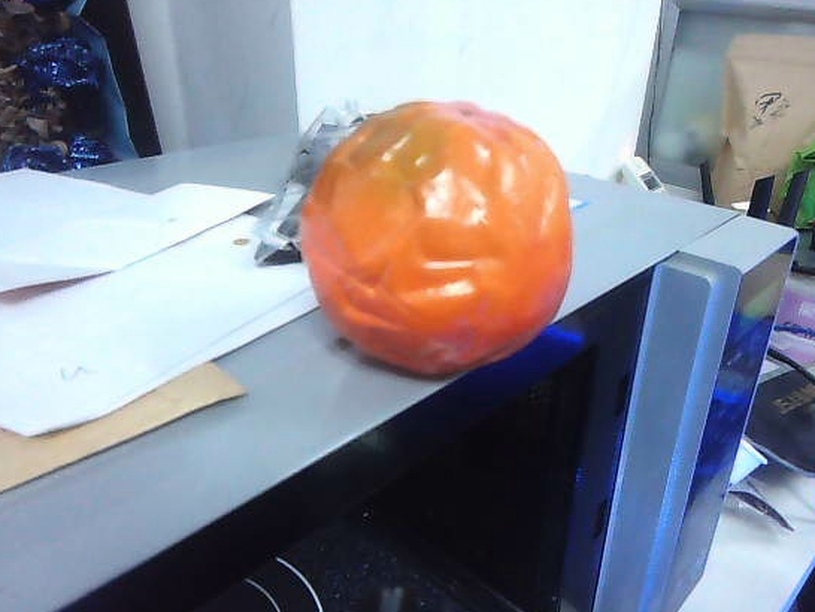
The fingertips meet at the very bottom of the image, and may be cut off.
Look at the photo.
Q: Does the microwave at pixel (342, 415) appear on the left or right relative to the tool tip?
A: left
Q: How far to the side of the end effector does the orange at pixel (438, 235) lie?
A: 0.4cm to the right
Q: image from the wrist: is it up or down to get on the orange at pixel (438, 235)
A: up
